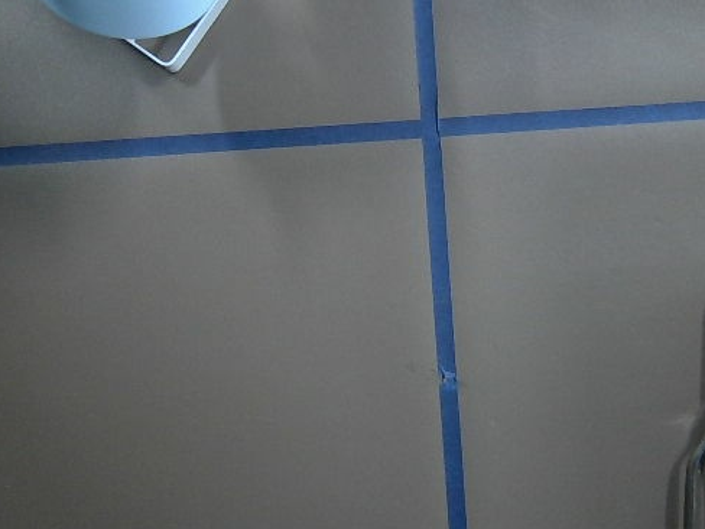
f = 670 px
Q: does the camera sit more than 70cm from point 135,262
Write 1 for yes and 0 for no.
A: 0
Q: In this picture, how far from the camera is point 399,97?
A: approx. 35.5cm
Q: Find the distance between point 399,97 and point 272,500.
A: approx. 22.6cm
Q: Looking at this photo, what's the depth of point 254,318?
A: approx. 36.0cm
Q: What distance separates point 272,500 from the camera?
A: approx. 36.4cm
